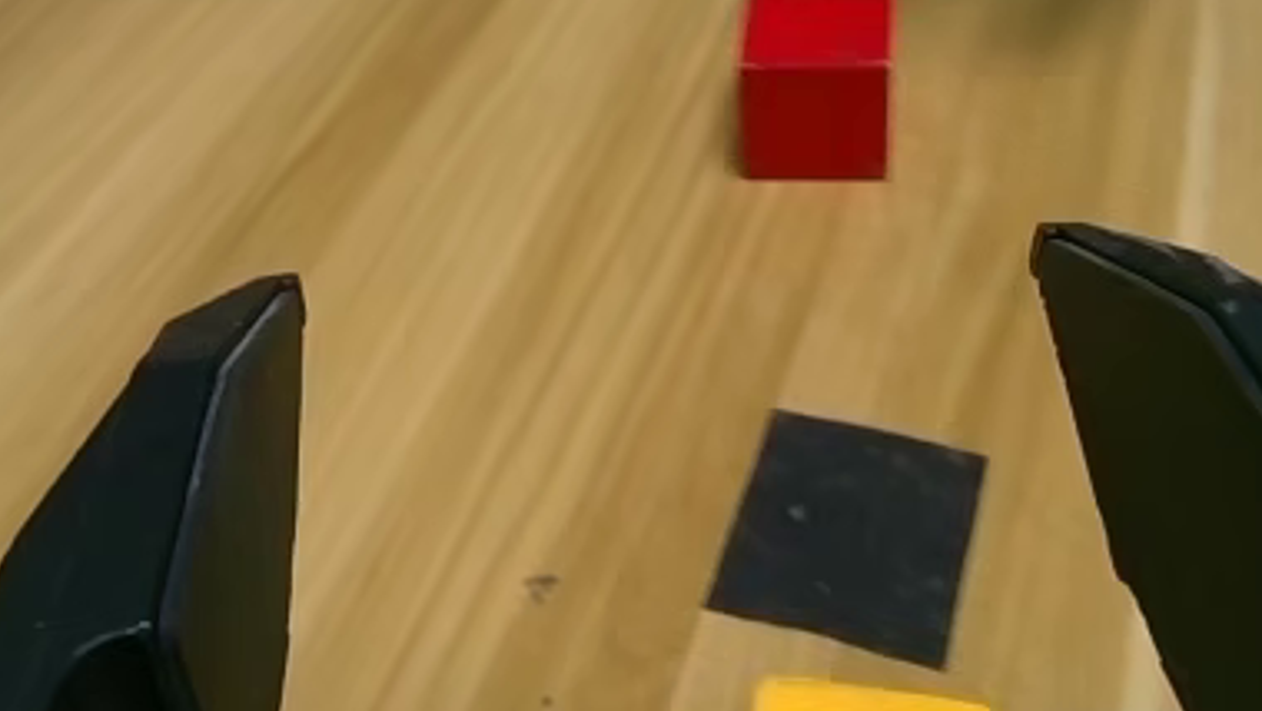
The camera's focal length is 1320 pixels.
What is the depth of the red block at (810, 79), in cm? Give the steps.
Real size ≈ 3.7 cm
Edge pixels: (742, 79), (888, 79)
Size in the image = 888 − 742 = 146 px
Depth = focal length × real size / size in the image = 1320 × 3.7 / 146 = 33.5 cm
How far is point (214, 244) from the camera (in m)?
0.381
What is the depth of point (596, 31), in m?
0.430
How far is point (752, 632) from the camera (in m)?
0.265
